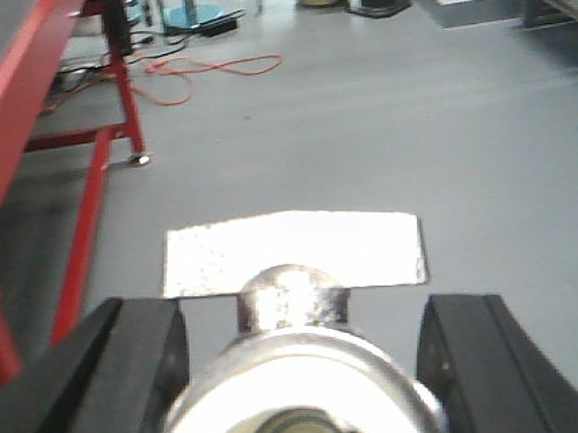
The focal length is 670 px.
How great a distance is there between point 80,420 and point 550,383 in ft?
0.220

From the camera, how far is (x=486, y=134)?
217.8 centimetres

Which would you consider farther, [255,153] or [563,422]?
[255,153]

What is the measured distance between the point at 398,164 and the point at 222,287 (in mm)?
1943

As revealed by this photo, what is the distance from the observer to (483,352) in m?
0.105

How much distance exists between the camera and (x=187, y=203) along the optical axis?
2.037 meters

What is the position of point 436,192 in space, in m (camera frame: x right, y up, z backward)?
(0.433, 0.070, -1.959)

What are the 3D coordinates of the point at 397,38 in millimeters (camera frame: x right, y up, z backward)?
(479, 785, -2882)

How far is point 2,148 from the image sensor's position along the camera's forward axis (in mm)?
880

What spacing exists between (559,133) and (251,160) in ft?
3.294

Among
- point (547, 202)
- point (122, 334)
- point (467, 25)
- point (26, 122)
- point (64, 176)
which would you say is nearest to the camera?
point (122, 334)

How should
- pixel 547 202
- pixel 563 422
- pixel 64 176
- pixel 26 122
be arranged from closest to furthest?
pixel 563 422 < pixel 26 122 < pixel 547 202 < pixel 64 176

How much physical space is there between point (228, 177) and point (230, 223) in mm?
1936

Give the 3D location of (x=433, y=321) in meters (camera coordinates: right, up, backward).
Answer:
(0.025, -0.018, -0.116)

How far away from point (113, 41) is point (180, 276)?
6.147ft

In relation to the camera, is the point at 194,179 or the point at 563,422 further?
the point at 194,179

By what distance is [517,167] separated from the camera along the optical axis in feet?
6.626

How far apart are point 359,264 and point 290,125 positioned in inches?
86.21

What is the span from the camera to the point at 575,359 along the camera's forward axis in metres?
1.447

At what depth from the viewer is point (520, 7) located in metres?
2.932

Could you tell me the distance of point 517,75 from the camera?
2495mm

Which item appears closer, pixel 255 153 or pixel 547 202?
pixel 547 202

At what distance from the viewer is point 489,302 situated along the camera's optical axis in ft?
0.411
